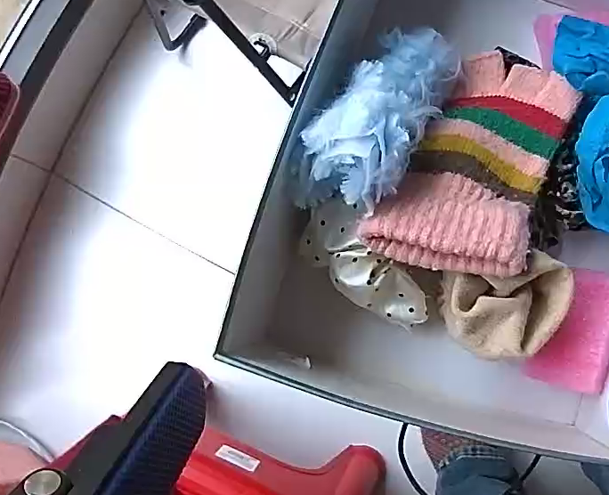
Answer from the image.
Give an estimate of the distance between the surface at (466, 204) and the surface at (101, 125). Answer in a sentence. The distance is about 880 millimeters.
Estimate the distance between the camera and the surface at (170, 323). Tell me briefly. Around 909 millimeters.
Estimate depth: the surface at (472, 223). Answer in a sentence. It's roughly 236 millimeters from the lens.
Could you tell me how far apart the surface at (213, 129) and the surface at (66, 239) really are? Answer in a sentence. It's about 344 millimeters.
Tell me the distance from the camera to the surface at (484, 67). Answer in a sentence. It's roughly 295 millimeters from the lens.
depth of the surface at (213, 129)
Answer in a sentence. The camera is 926 millimeters from the surface at (213, 129).
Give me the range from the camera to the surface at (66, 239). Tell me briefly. Depth: 956 millimeters.
